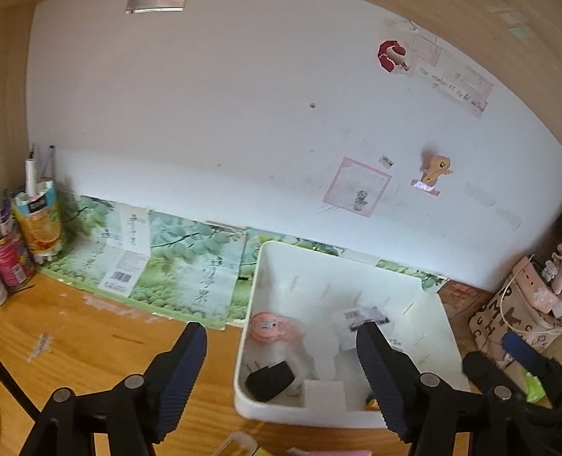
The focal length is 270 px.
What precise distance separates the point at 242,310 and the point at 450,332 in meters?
0.326

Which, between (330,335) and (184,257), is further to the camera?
(184,257)

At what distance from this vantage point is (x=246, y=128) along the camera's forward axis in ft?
1.024

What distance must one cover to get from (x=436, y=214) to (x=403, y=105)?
0.569 ft

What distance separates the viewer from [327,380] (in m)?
0.305

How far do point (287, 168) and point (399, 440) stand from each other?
1.321 feet

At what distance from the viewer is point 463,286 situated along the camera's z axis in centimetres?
44.1

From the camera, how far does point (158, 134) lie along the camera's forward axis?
1.031 feet

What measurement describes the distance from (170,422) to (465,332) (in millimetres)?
617

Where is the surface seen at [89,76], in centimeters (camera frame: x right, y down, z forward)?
(-25.8, -21.8, 25.9)

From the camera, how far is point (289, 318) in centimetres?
39.7

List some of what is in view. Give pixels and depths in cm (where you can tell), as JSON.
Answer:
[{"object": "clear small box", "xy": [233, 452]}, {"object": "juice carton", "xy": [38, 220]}, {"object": "white bin", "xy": [265, 407], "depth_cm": 20.4}]

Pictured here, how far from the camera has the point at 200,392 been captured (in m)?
0.270

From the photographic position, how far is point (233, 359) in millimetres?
321

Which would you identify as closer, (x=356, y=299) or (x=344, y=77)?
(x=344, y=77)

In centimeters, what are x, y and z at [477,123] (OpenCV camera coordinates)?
(26.5, -15.1, 27.6)

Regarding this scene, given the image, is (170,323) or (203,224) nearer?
(170,323)

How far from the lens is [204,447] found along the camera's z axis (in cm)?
21.4
